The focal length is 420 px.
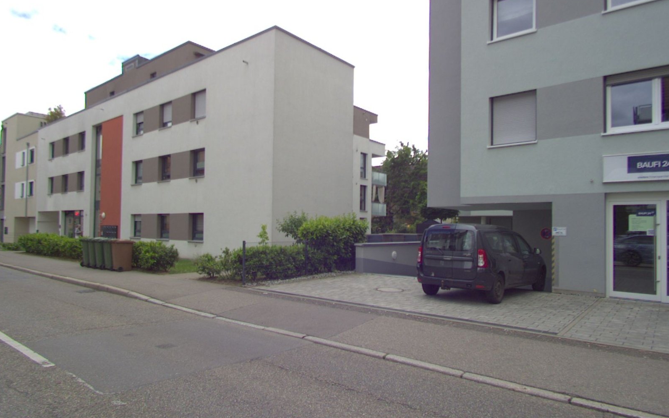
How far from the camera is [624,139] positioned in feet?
31.8

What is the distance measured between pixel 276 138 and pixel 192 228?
6.87 meters

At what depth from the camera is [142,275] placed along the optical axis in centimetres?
1298

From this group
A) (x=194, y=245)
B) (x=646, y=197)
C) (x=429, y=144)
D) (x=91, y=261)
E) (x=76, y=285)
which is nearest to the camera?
(x=646, y=197)

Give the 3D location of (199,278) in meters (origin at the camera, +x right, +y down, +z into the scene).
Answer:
(-4.04, 2.02, 12.24)

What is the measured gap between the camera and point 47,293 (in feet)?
31.9

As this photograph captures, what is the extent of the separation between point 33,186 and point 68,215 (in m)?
7.46

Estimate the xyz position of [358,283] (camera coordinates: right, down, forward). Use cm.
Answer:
(67, 203, 1183)

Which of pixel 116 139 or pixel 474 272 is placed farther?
pixel 116 139

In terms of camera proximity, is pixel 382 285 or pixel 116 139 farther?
pixel 116 139

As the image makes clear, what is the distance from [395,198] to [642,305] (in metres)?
35.5

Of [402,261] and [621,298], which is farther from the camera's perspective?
[402,261]

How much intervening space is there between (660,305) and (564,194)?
2.92 meters

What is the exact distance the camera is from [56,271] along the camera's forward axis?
1408cm

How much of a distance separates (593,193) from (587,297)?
2311mm

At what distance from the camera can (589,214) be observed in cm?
1001

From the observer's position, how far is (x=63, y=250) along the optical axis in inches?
719

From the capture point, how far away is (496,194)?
1128 centimetres

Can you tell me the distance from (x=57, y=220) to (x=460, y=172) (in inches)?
1409

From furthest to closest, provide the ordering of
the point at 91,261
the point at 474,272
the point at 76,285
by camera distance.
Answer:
1. the point at 91,261
2. the point at 76,285
3. the point at 474,272

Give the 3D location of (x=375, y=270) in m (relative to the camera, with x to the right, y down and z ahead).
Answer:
(1.39, 2.04, 14.35)

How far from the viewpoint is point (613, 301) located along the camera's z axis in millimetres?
9233

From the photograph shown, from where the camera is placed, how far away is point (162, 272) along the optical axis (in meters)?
13.4
